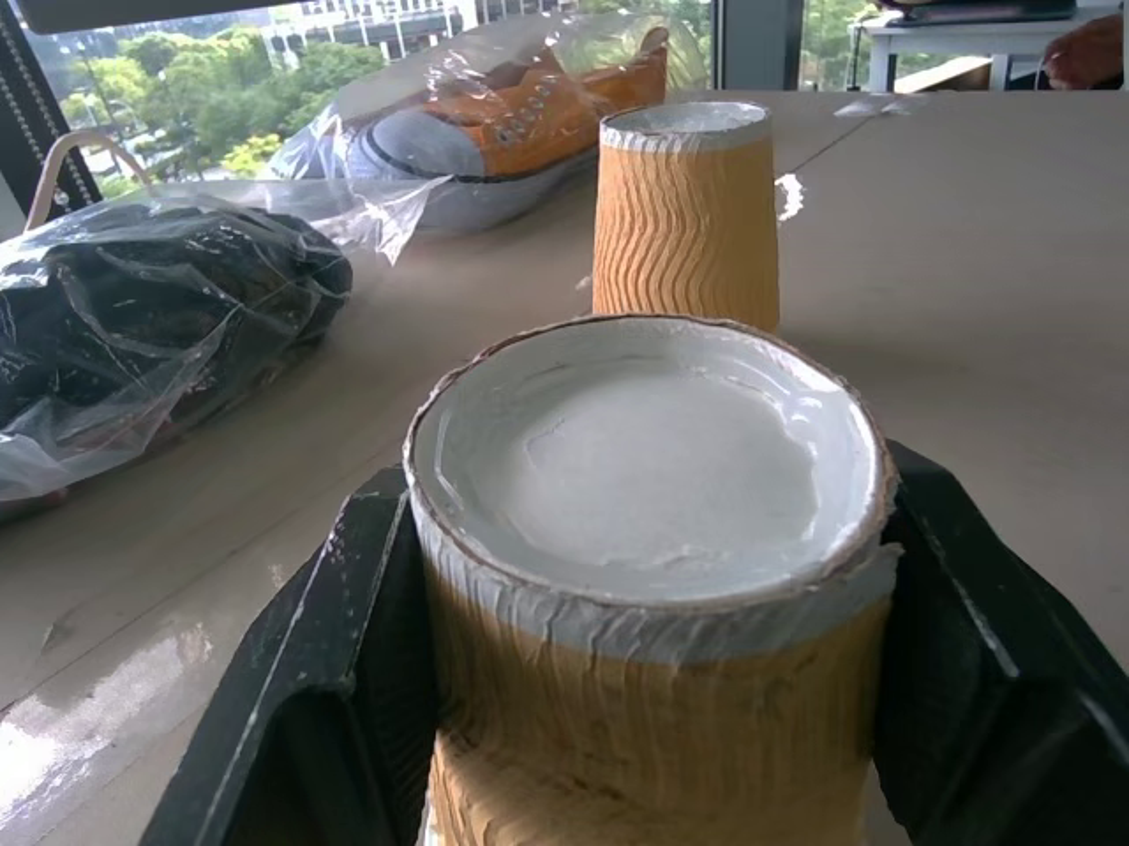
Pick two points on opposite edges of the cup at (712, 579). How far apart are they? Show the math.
True size ≈ 4.6 cm
Endpoints: (427, 579), (895, 579)
Apparent size = 895 - 427 = 468 px
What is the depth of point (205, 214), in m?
0.23
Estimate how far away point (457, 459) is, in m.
0.07
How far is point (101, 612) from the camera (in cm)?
16.8
